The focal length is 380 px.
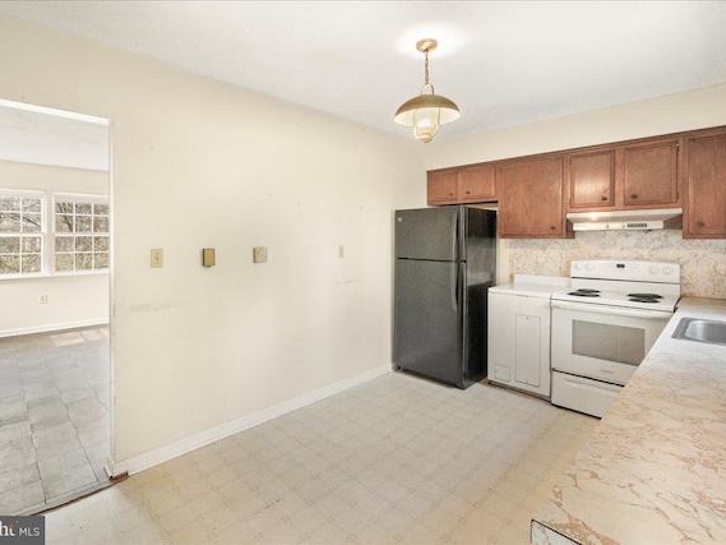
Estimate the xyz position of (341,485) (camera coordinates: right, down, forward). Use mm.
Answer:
(-123, 1208, 2153)

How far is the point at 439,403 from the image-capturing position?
3.19m

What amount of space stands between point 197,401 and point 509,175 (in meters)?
3.25

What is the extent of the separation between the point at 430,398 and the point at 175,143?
275 cm

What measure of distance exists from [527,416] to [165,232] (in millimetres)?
2926

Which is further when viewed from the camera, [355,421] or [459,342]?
[459,342]

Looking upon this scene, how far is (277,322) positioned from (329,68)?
72.4 inches

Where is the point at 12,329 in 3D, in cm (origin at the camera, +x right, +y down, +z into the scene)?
(-491, 80, 534)

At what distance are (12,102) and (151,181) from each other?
0.68m

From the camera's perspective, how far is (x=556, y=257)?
360 cm

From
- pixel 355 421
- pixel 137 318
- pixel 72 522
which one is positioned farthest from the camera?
pixel 355 421

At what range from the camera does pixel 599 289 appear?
330 cm

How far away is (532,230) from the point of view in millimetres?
3473

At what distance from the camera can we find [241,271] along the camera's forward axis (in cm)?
276

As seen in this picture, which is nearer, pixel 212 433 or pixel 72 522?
pixel 72 522

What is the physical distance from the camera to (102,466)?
7.63 ft

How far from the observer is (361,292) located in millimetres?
3654

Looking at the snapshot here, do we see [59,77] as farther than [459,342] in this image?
No

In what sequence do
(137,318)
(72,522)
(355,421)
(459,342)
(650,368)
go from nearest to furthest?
1. (650,368)
2. (72,522)
3. (137,318)
4. (355,421)
5. (459,342)

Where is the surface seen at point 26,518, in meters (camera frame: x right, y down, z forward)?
(-1.62, 1.18, 1.83)

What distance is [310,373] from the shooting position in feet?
10.6

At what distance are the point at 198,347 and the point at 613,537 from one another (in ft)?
8.08

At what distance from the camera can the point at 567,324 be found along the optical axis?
3017 mm
